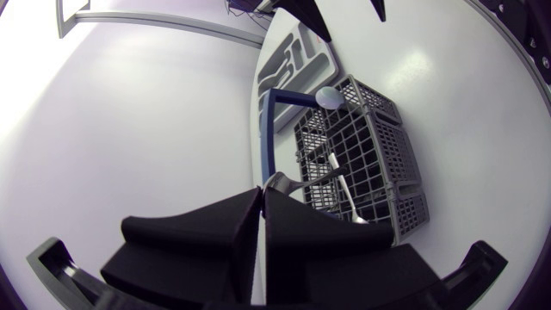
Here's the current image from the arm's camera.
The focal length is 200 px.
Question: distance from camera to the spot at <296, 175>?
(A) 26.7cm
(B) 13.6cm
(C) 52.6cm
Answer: C

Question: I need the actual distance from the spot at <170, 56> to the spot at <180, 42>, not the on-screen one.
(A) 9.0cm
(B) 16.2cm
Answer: B

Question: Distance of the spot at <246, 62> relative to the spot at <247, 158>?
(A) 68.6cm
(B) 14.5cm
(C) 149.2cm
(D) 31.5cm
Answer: A

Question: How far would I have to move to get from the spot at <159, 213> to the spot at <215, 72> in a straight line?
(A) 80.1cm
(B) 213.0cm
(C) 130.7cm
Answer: A

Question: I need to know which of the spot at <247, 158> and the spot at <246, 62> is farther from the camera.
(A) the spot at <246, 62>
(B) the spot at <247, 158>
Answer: A

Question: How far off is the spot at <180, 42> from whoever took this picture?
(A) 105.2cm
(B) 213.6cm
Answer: A

